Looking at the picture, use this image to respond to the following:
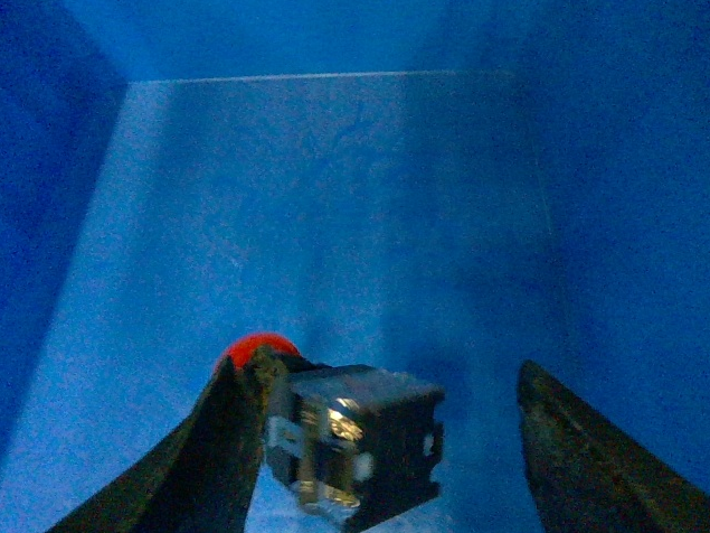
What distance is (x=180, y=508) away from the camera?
0.064 metres

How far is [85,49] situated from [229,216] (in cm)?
16.8

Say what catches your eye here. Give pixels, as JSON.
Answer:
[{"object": "red button", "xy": [264, 345]}]

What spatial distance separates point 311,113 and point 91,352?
0.212 meters

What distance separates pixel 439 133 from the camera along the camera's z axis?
0.309 meters

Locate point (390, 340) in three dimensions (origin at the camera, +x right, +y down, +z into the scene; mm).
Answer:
(20, 41, 245)

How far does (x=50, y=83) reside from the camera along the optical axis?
30.2cm

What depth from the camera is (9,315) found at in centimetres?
26.5

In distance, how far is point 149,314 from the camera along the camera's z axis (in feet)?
0.857

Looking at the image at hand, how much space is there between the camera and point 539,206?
0.906 feet

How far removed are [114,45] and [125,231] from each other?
5.61 inches

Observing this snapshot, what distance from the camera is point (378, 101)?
12.75 inches

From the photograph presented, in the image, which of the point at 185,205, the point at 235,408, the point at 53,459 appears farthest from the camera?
the point at 185,205

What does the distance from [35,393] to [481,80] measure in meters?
0.350

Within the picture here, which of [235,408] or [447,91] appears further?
[447,91]

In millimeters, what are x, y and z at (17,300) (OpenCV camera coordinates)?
(-207, 21, 270)

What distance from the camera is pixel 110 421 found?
235 millimetres
